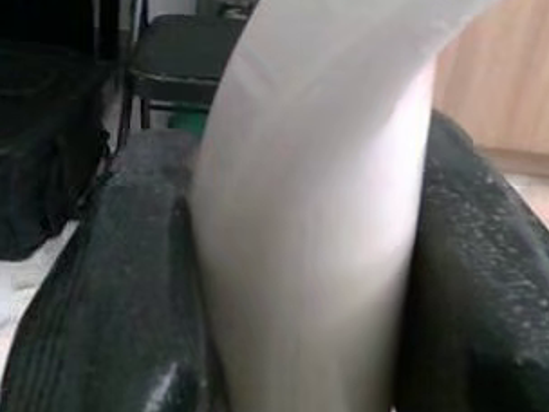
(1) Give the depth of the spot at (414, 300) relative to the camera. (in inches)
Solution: ~2.8 in
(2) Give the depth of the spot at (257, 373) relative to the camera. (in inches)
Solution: ~2.9 in
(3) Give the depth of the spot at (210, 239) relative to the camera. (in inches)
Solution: ~2.7 in
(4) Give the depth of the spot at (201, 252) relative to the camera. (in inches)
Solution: ~2.7 in
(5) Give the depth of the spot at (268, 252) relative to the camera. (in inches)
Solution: ~2.6 in
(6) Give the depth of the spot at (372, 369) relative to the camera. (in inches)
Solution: ~2.9 in
